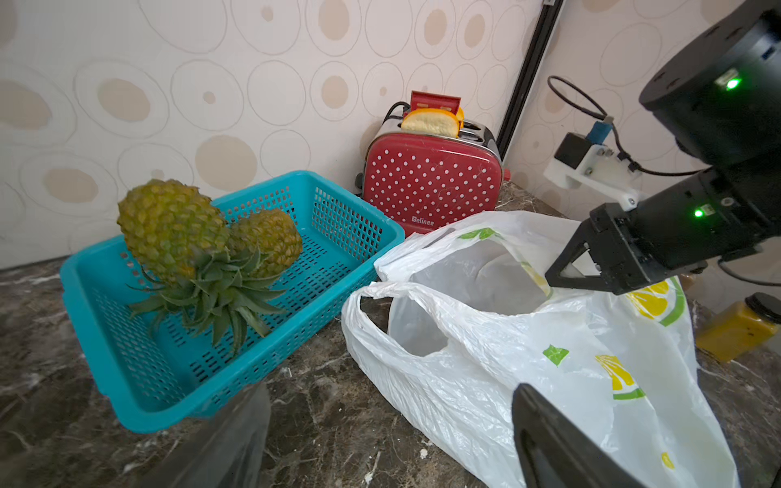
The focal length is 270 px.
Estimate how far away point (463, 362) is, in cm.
25.3
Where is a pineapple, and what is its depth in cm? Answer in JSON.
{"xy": [267, 232], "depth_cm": 40.1}
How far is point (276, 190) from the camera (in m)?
0.482
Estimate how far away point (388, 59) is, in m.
0.570
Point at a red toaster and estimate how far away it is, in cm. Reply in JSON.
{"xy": [432, 180], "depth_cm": 47.8}
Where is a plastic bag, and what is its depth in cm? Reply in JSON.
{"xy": [603, 349], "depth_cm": 28.2}
